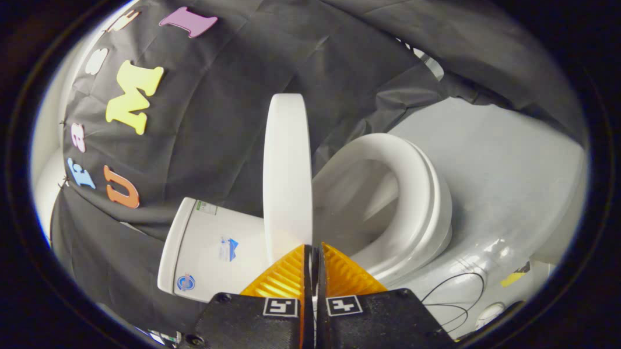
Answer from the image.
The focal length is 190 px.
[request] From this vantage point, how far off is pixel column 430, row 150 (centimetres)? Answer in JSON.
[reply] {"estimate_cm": 66.0}
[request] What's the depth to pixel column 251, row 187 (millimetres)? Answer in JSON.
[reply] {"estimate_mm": 1088}
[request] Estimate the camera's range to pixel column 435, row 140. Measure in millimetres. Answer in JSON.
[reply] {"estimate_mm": 652}
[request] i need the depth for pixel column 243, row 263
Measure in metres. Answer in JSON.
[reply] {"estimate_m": 0.417}
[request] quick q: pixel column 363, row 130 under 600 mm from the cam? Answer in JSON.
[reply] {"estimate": false}
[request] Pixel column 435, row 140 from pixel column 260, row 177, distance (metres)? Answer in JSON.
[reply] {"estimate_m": 0.929}
